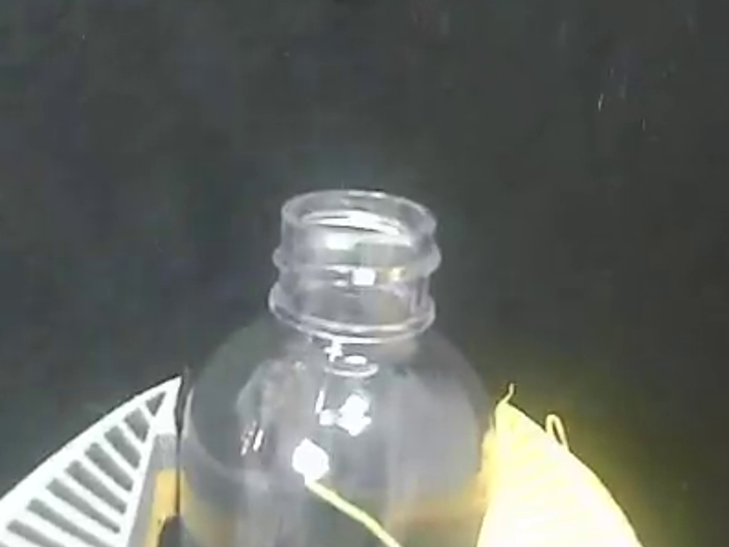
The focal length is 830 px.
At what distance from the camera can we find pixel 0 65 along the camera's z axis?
193mm

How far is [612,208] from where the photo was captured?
217 millimetres

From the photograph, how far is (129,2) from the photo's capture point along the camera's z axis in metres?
0.203

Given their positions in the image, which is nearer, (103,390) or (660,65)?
(103,390)

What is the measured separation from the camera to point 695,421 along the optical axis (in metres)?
0.209

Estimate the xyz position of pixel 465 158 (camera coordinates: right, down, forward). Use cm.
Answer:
(2.5, -2.9, 21.2)

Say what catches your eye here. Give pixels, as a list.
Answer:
- clear uncapped plastic bottle [353, 300]

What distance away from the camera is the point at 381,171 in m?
0.206

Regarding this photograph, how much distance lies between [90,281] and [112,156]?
0.100 ft

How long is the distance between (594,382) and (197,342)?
9.5 centimetres

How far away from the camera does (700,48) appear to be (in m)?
0.232

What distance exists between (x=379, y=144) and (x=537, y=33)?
53mm

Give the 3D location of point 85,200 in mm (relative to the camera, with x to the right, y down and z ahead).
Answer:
(-65, -17, 190)

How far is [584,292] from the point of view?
210 millimetres

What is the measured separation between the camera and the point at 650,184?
0.220 m

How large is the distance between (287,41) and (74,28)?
2.04 inches
